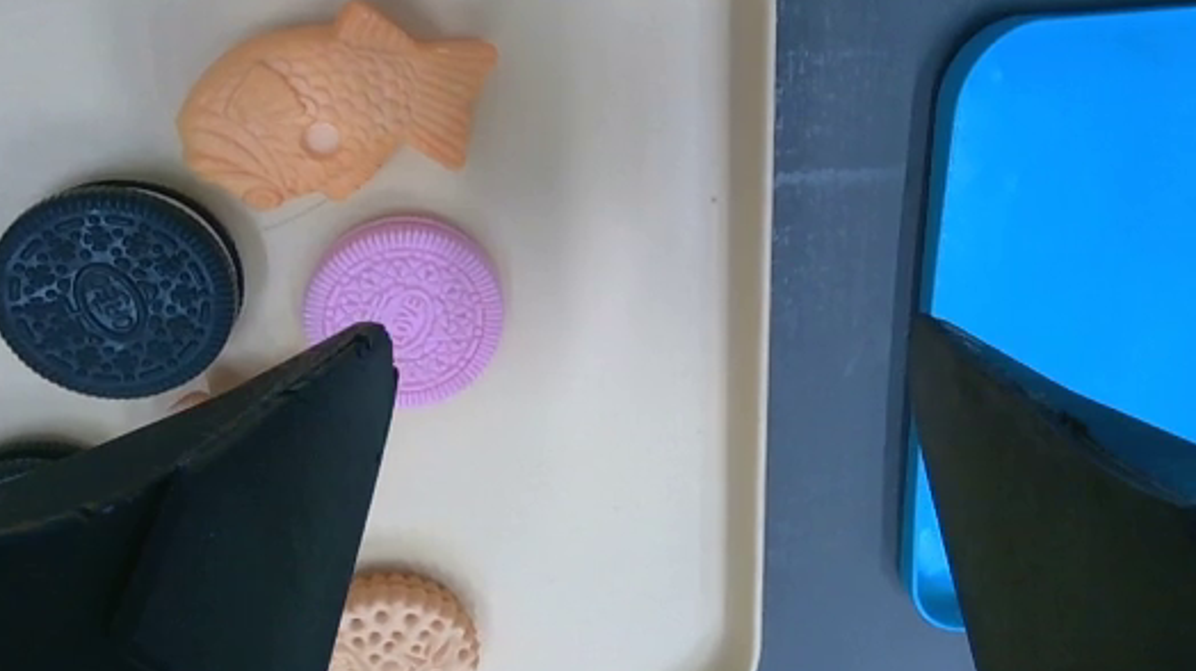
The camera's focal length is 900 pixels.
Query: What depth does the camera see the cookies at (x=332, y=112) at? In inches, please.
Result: The camera is 6.9 in from the cookies at (x=332, y=112).
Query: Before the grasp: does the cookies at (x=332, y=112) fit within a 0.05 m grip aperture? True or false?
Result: true
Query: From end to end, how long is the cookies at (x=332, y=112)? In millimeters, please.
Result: around 63 mm
